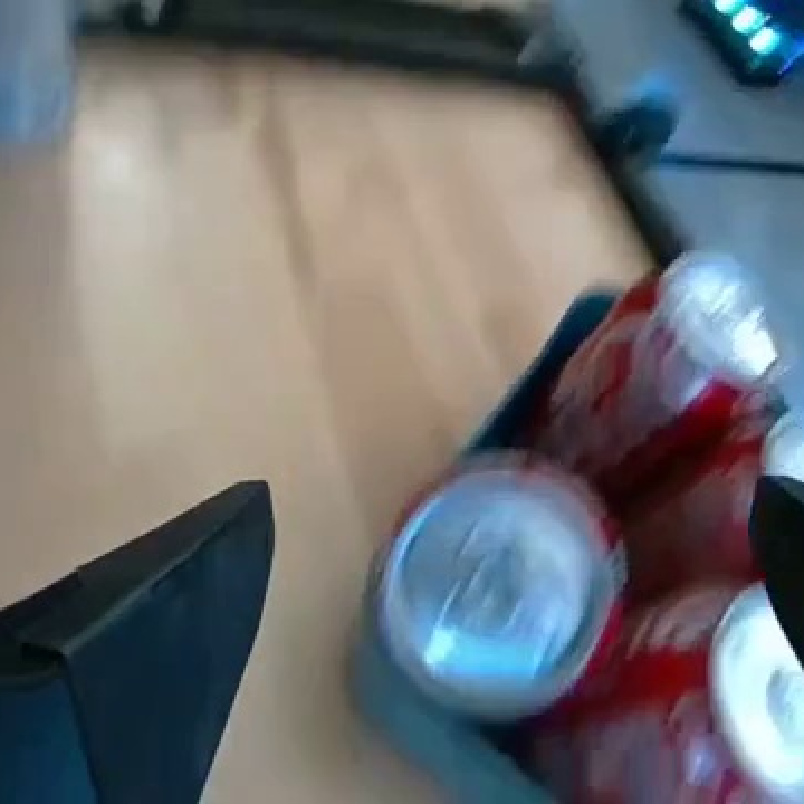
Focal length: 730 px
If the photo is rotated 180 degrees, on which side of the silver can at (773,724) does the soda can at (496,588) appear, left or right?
right

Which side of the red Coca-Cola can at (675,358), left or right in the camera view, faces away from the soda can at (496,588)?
right

